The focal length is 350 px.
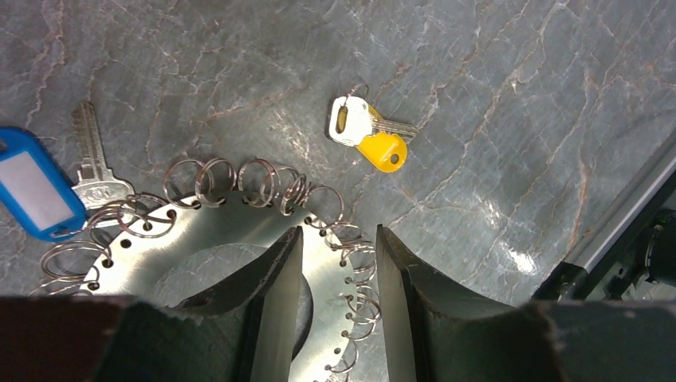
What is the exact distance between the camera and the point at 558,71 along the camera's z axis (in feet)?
0.787

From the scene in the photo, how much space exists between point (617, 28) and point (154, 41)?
31.1cm

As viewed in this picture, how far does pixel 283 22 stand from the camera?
164 mm

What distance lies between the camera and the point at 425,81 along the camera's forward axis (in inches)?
7.88

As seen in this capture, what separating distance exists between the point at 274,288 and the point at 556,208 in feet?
0.848

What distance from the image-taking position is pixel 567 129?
255mm

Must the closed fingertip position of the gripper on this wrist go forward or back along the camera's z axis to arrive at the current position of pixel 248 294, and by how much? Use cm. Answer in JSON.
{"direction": "back", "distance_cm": 7.1}

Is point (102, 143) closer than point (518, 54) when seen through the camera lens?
Yes

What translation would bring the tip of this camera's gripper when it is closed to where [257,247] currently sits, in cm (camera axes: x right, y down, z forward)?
(-4.3, 1.1, 3.2)

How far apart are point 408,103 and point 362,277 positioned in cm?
10.7

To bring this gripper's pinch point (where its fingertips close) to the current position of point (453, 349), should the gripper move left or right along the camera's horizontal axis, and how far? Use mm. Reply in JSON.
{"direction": "right", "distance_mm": 18}

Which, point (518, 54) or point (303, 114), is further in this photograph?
point (518, 54)

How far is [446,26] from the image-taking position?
199 mm

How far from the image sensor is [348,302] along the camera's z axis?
0.205 metres

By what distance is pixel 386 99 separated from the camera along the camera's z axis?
0.193 m

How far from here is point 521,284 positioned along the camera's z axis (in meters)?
0.268

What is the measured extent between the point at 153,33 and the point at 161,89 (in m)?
0.023

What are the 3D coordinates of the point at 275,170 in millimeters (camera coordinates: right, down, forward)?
(-35, -11, 176)

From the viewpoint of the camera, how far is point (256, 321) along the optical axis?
65 millimetres

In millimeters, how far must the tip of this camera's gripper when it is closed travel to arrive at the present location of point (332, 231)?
46

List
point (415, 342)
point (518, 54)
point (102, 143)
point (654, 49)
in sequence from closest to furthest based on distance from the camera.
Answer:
point (415, 342) < point (102, 143) < point (518, 54) < point (654, 49)

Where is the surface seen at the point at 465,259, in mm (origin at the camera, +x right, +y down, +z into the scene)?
(84, 47, 239)

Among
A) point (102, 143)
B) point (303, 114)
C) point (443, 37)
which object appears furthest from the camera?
point (443, 37)

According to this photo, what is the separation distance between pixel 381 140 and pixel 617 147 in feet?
0.735

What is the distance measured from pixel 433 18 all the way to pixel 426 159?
81mm

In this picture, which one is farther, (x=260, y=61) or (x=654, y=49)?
(x=654, y=49)

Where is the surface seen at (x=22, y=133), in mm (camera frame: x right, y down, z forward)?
(-125, -23, 133)
